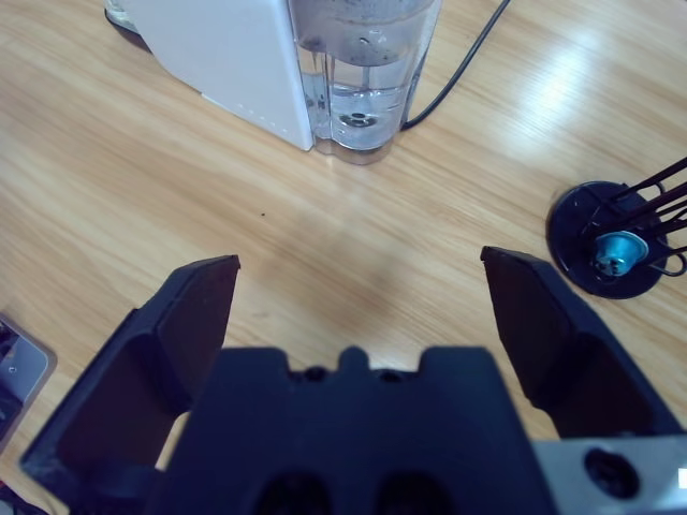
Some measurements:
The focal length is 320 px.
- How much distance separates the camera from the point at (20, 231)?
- Around 287 millimetres.
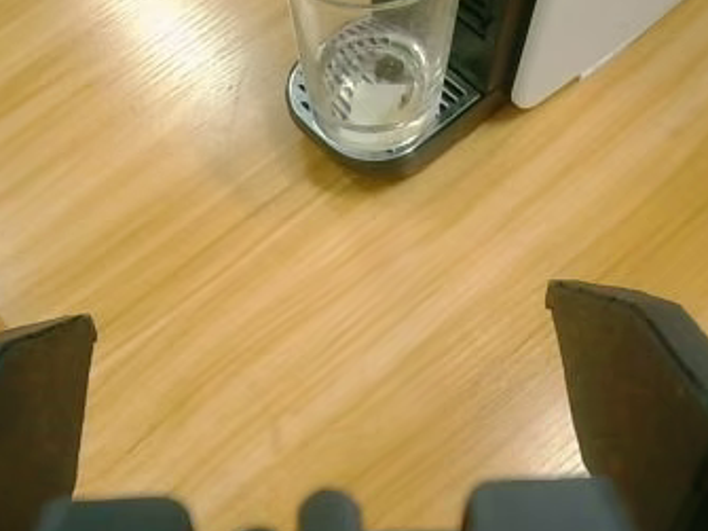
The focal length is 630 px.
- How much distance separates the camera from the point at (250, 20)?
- Around 394 millimetres.
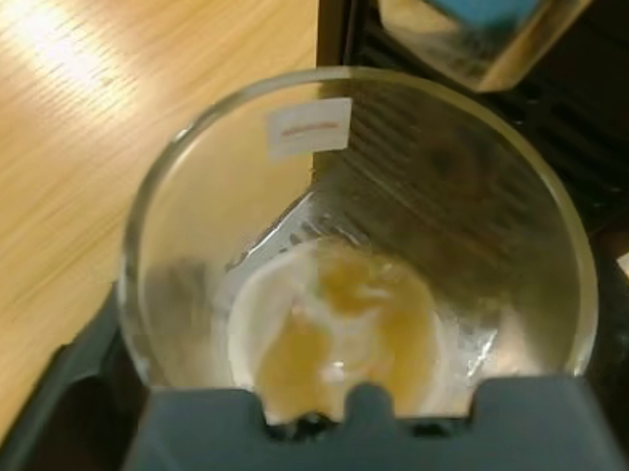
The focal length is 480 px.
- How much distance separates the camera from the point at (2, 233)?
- Around 185 millimetres.
